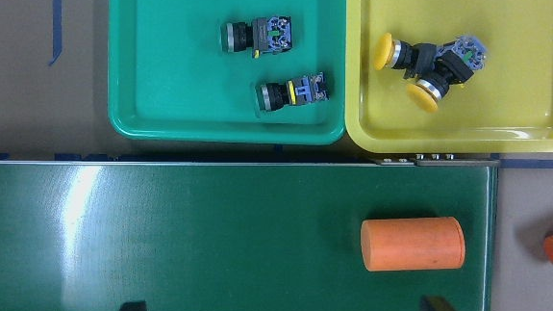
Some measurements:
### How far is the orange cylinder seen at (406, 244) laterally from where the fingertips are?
131 mm right

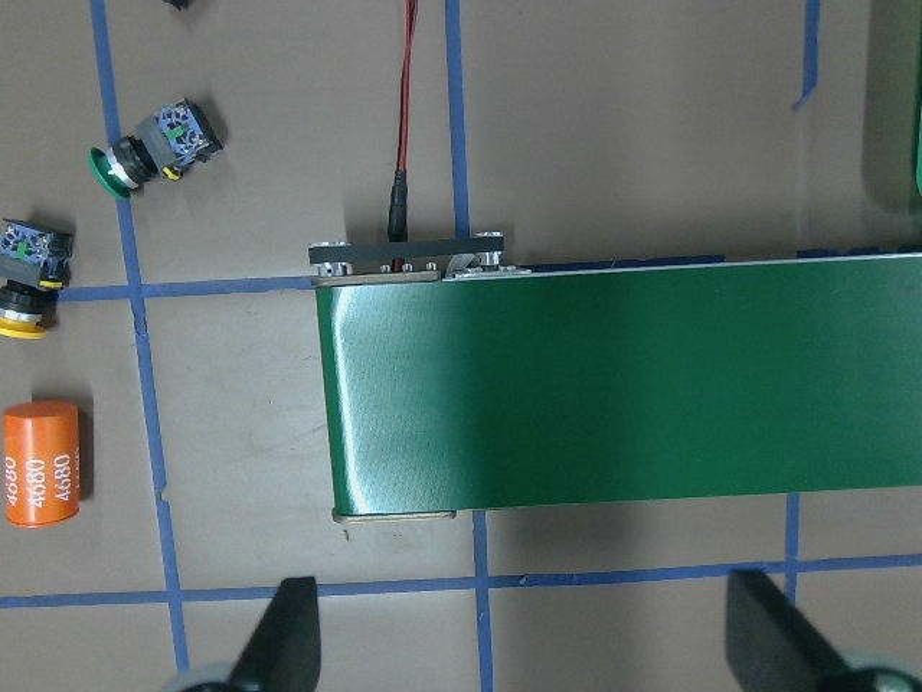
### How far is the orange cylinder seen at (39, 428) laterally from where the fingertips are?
310 mm left

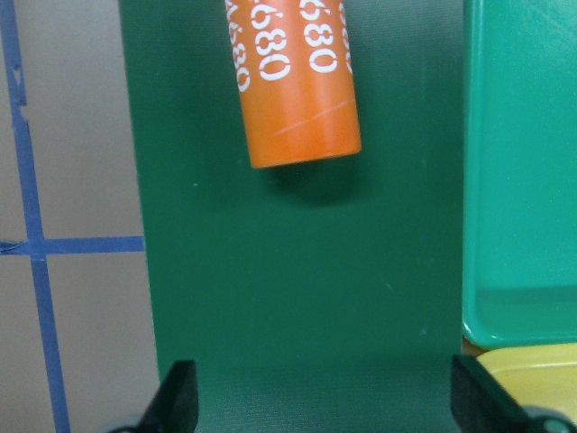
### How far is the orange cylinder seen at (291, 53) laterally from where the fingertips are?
11 mm left

